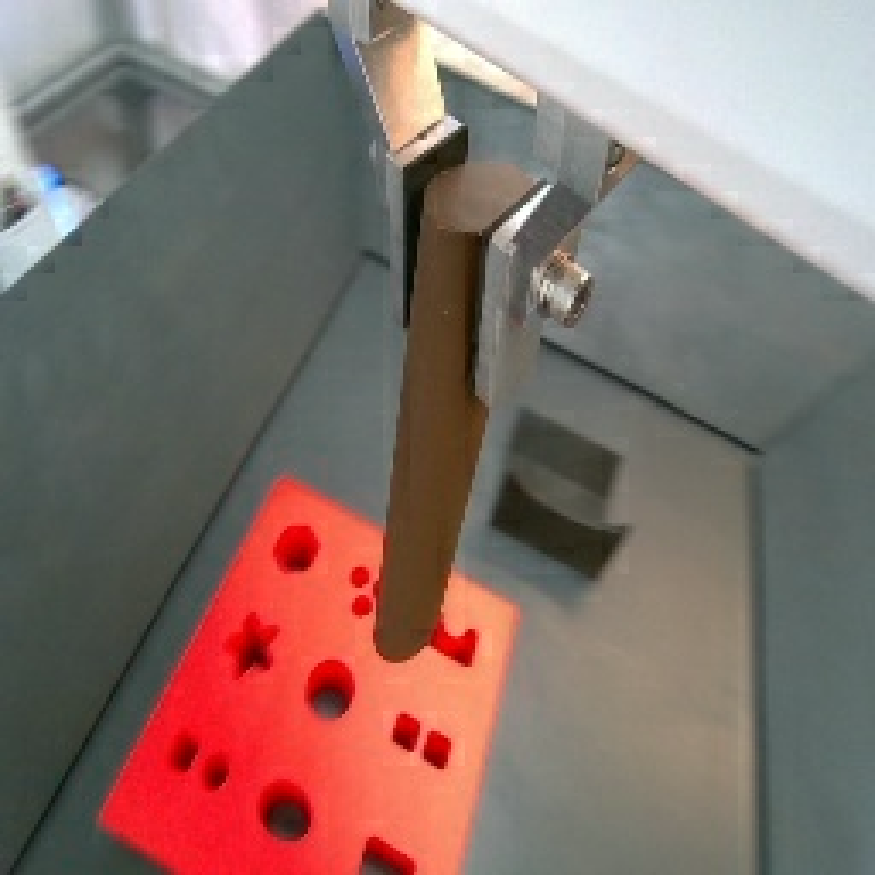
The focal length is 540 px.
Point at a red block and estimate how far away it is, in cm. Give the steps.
Position in the image: (281, 739)
Opposite edges: (189, 652), (473, 802)
Apparent size = √((473 − 189)² + (802 − 652)²) = 321 px
True size ≈ 22.6 cm
Distance from the camera = focal length × true size ÷ apparent size = 540 × 22.6 ÷ 321 = 38.0 cm
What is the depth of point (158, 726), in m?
0.37
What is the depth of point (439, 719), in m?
0.41
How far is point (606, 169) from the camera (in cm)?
9.8
